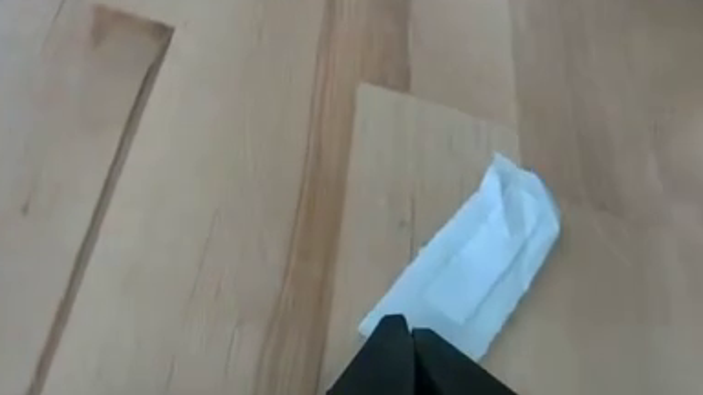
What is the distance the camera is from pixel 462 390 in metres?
0.08

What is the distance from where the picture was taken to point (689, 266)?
0.15 meters

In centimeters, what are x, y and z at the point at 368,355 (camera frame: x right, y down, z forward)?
(0.3, 2.4, 8.9)

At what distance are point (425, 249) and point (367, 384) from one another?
0.175 feet

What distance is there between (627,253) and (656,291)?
0.038 ft

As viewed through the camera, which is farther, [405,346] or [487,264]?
[487,264]

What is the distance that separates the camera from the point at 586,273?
0.14m

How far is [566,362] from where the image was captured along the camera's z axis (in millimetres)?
125

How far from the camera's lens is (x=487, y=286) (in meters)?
0.13

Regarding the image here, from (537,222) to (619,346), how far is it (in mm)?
34

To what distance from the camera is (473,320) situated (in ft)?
0.40

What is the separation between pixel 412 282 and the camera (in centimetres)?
12.3

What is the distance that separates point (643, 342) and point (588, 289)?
1.8cm

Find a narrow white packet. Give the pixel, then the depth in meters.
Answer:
[475,264], 0.127 meters

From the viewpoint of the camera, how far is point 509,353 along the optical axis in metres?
0.12

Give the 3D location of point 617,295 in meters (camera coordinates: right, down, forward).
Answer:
(0.064, 0.023, 0.139)
